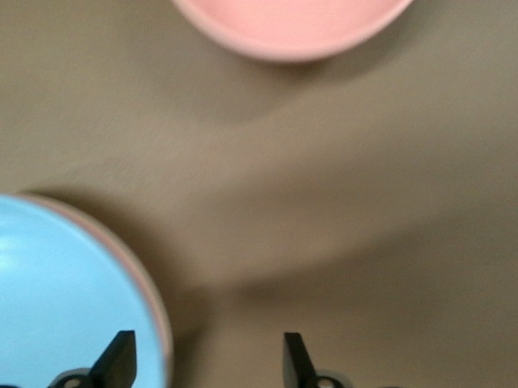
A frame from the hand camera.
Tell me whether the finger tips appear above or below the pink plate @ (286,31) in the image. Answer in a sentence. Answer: In the image, the finger tips are below the pink plate @ (286,31).
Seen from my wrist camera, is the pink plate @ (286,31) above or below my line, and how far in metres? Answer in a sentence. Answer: Nudge it 0.161 m up.
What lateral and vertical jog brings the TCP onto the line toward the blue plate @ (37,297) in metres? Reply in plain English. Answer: Needs 0.119 m left and 0.001 m up to point at the blue plate @ (37,297).
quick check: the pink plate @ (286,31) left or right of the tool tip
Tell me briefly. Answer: From what I can see, right.
